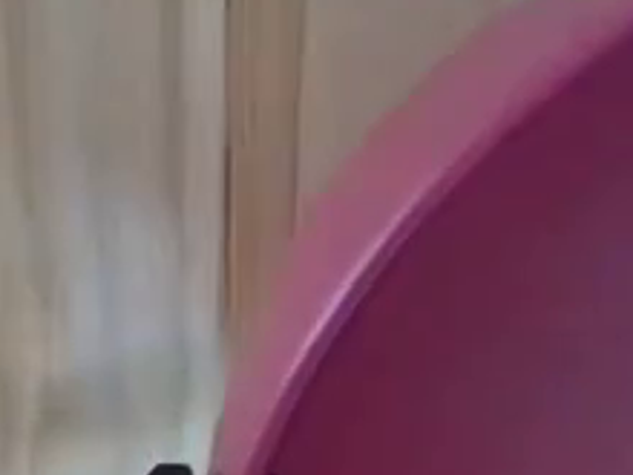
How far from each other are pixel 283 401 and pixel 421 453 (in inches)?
2.03

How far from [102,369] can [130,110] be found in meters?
0.05

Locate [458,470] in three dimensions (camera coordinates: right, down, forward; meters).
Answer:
(0.019, 0.032, 0.132)

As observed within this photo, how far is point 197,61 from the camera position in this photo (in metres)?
0.15

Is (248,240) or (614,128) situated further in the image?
(248,240)

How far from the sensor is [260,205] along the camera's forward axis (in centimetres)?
16.2

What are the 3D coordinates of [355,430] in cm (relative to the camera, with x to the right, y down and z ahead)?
(0.5, 2.4, 11.9)

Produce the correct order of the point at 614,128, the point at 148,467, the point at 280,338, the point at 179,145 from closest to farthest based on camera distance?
the point at 280,338
the point at 614,128
the point at 179,145
the point at 148,467

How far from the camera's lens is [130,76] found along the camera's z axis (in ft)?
0.49

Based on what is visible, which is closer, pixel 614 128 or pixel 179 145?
pixel 614 128

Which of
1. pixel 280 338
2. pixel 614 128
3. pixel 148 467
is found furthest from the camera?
pixel 148 467

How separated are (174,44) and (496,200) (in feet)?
0.19

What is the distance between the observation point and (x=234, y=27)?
5.91 inches

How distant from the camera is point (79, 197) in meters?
0.15

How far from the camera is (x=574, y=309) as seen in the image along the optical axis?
0.452 ft

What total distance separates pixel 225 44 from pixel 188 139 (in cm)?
1.6

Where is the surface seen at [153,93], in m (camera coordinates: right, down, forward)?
(-0.026, -0.023, 0.151)

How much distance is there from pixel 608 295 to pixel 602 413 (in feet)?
0.06

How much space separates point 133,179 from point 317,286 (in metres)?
0.08

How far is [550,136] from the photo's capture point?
4.76 inches

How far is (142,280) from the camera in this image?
163 millimetres

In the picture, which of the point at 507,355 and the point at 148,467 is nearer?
the point at 507,355

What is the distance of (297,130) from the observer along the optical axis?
158mm
